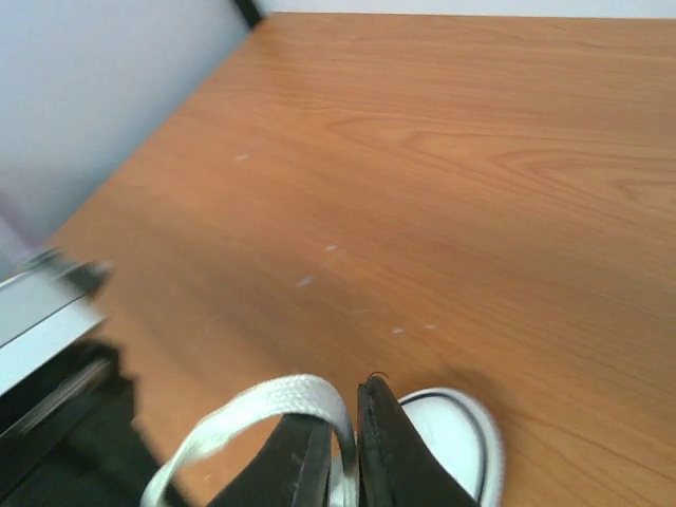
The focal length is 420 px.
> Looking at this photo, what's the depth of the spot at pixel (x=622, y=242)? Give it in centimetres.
28.5 centimetres
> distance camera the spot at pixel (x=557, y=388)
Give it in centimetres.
25.5 centimetres
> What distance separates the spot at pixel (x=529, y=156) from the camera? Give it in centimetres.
35.1 centimetres
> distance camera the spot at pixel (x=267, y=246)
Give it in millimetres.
413 millimetres
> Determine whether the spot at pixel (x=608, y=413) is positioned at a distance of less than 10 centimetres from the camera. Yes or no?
no
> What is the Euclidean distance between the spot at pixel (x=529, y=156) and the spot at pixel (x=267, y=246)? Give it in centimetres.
25.3 centimetres
